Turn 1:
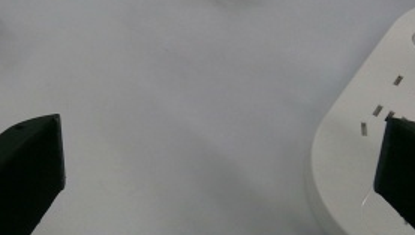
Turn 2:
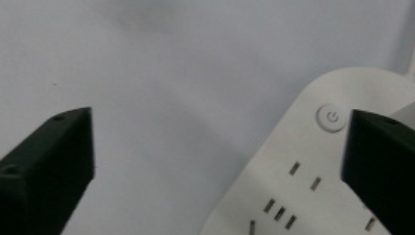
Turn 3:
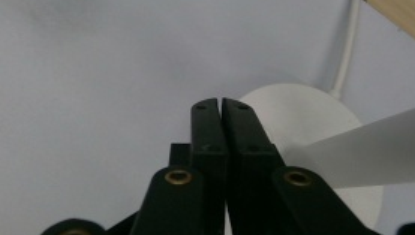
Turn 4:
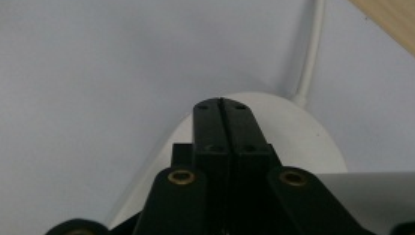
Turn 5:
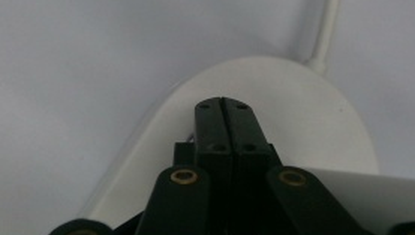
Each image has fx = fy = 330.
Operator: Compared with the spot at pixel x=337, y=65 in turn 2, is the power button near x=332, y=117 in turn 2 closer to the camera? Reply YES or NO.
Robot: YES
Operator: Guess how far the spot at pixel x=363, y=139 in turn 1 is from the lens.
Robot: ~0.175 metres
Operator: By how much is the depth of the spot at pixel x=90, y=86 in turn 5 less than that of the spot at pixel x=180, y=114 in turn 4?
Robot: 0.047 metres
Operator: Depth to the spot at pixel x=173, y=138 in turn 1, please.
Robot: ~0.225 metres
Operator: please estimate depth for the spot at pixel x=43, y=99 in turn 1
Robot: ~0.259 metres
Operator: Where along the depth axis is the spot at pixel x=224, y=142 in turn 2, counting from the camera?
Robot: ~0.209 metres
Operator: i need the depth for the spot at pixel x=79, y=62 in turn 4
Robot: ~0.164 metres
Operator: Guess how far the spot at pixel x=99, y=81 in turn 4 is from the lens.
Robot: ~0.165 metres
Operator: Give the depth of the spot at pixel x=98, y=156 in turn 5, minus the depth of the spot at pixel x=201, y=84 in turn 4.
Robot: -0.055 metres
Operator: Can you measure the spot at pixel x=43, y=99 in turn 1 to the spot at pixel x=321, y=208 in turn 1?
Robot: ~0.220 metres
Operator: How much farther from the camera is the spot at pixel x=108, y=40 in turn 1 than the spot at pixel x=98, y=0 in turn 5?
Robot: 0.148 metres
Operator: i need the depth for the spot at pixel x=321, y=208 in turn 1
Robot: ~0.171 metres
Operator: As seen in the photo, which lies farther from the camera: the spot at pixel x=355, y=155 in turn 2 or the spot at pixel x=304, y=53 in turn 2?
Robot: the spot at pixel x=304, y=53 in turn 2
